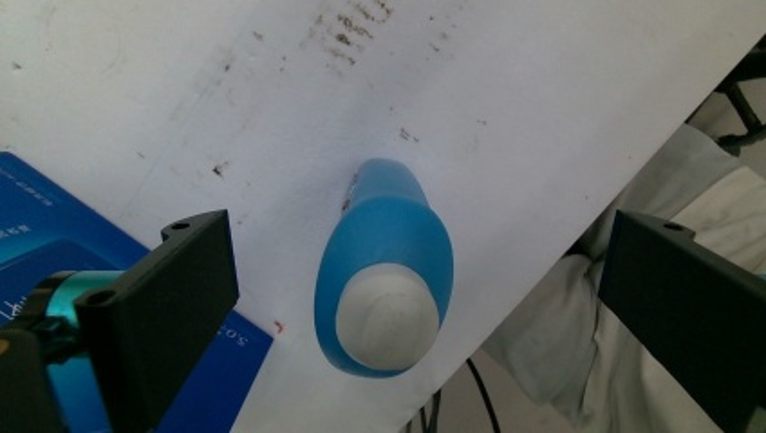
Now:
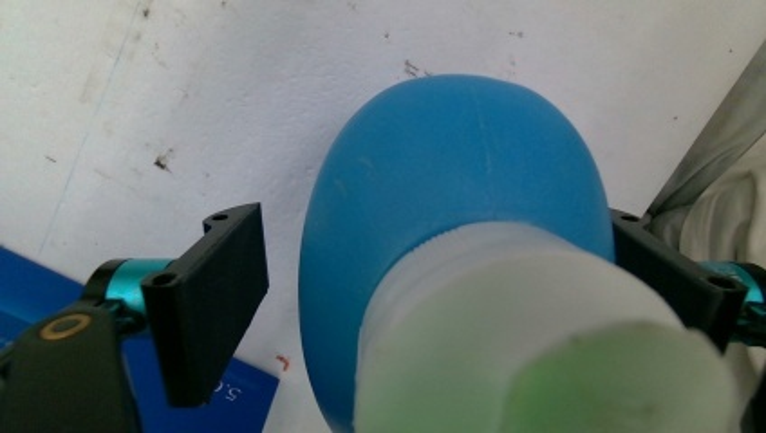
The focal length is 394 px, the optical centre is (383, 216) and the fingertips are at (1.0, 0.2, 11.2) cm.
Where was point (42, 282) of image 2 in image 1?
[120, 240]
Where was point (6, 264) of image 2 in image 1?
[96, 222]
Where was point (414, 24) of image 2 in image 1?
[412, 104]
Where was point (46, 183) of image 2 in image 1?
[134, 171]
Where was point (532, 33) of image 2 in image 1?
[493, 123]
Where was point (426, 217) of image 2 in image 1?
[371, 257]
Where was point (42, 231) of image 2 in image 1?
[124, 204]
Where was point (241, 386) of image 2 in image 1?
[247, 337]
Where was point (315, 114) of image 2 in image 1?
[332, 154]
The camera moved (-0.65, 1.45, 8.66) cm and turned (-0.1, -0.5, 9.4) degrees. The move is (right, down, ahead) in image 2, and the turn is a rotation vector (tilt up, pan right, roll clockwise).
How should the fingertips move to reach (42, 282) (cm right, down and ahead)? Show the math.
Match in image 1: (120, 240)
Lens distortion: small
Without the rotation = (120, 240) rotated by (0.1, 0.5, -9.4) degrees = (132, 281)
Disparity in x = 132 - 42 = 90 px
Pixels from centre = 132 - 383 = -251 px
Depth = (focal length × move right - pixels from centre × move ahead) / disparity = (394 × (-0.65) - (-251) × 8.66) / 90 = (-256.1 - (-2173.66)) / 90 = 1917.56 / 90 = 21.3 cm
Right of the camera ≈ -18.7 cm
Down from the camera ≈ 3.6 cm
Offset = (right, down, depth) - fingertips = (-18.7, 3.6, 21.3) - (1.0, 0.2, 11.2) = (-19.7, 3.4, 10.1) cm
Between the fingers? no
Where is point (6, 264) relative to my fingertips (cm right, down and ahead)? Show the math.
Match in image 1: (96, 222)
Lens distortion: small
Without the rotation = (96, 222) rotated by (0.1, 0.5, -9.4) degrees = (106, 267)
Disparity in x = 106 - 6 = 100 px
Pixels from centre = 106 - 383 = -277 px
Depth = (focal length × move right - pixels from centre × move ahead) / disparity = (394 × (-0.65) - (-277) × 8.66) / 100 = (-256.1 - (-2398.82)) / 100 = 2142.72 / 100 = 21.4 cm
Right of the camera ≈ -20.7 cm
Down from the camera ≈ 2.6 cm
Offset = (right, down, depth) - fingertips = (-20.7, 2.6, 21.4) - (1.0, 0.2, 11.2) = (-21.7, 2.4, 10.2) cm
Between the fingers? no
